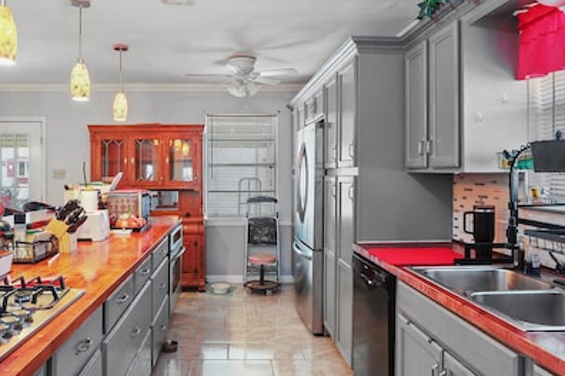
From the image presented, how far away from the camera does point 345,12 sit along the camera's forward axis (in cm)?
326

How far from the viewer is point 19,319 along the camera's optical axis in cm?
120

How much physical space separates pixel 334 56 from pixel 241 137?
2591 mm

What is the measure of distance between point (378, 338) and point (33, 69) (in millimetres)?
4263

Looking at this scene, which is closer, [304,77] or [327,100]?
[327,100]

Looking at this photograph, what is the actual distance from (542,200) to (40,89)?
5309 mm

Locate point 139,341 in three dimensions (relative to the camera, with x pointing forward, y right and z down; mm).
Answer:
(2386, -776, 825)

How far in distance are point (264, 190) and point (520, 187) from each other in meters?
3.59

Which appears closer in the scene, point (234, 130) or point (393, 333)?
point (393, 333)

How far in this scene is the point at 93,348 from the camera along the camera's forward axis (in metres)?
1.59

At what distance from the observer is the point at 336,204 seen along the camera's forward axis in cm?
344

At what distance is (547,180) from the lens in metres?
2.46

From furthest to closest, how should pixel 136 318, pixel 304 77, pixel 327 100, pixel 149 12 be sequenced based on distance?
pixel 304 77
pixel 327 100
pixel 149 12
pixel 136 318

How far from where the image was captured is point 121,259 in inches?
90.9

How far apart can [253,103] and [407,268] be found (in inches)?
150

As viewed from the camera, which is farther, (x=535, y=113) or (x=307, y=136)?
(x=307, y=136)

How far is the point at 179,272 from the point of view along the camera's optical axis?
4347 mm

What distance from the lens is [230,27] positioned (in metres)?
3.46

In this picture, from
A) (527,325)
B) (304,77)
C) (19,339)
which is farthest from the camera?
(304,77)

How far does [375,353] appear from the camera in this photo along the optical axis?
258 cm

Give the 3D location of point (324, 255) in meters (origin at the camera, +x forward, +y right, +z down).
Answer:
(3.77, 0.32, 0.55)

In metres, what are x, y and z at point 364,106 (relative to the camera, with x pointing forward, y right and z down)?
(3.02, 0.51, -0.53)

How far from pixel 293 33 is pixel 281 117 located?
6.80 feet
